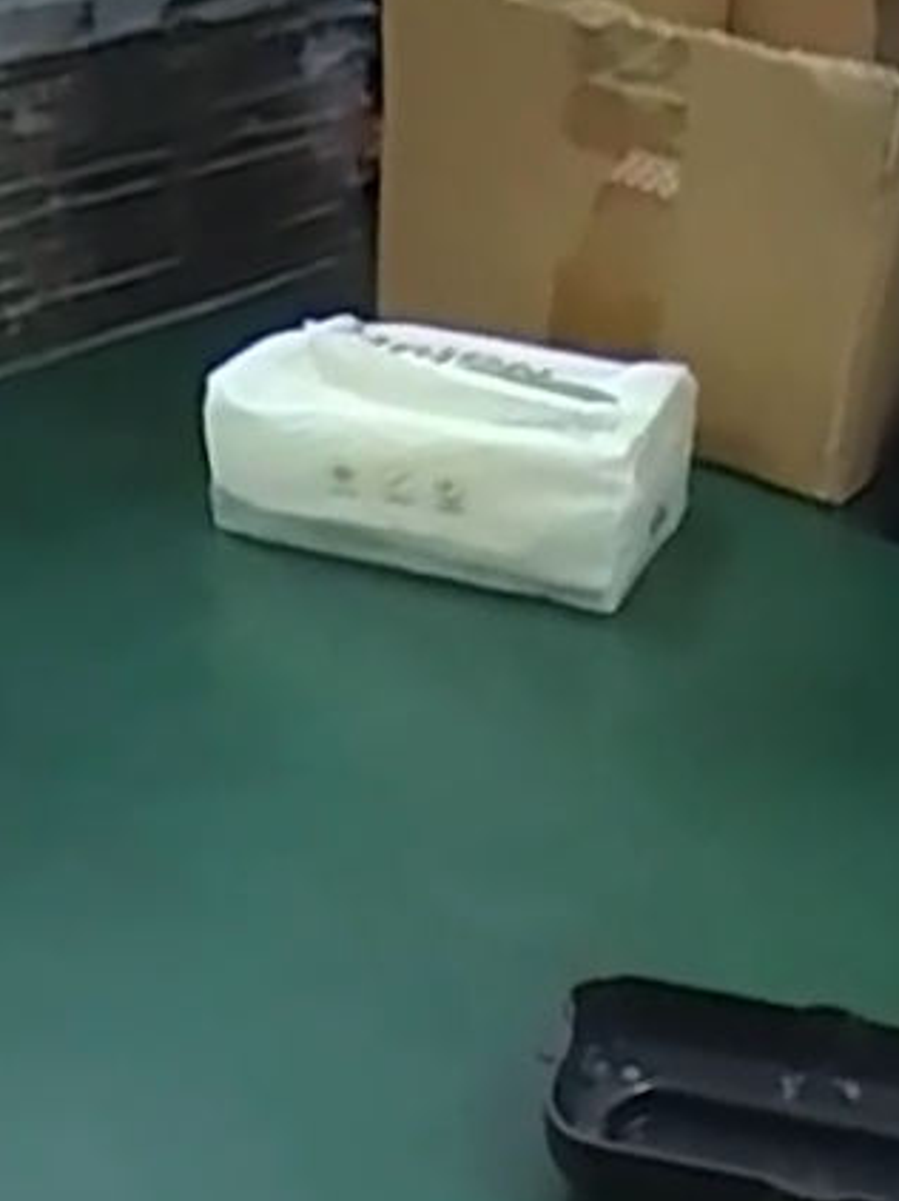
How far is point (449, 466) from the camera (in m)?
0.592
